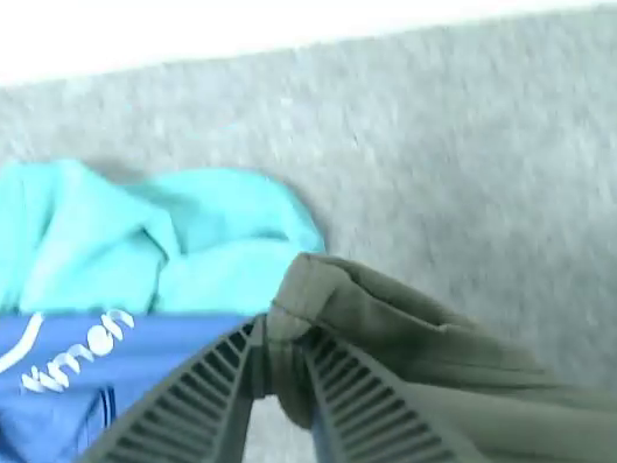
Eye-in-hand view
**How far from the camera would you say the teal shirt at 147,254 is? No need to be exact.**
Roughly 31 centimeters from the viewpoint.

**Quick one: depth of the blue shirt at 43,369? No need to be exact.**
About 28 centimeters from the camera.

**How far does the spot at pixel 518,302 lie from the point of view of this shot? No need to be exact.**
The spot at pixel 518,302 sits about 32 centimeters away.

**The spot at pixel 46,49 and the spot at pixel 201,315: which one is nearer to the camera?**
I'd say the spot at pixel 201,315.

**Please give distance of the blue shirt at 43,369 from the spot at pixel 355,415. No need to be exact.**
About 24 centimeters, straight-line.

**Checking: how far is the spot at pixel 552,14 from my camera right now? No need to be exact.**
39 centimeters from the camera.

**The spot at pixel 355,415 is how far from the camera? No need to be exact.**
About 10 centimeters from the camera.

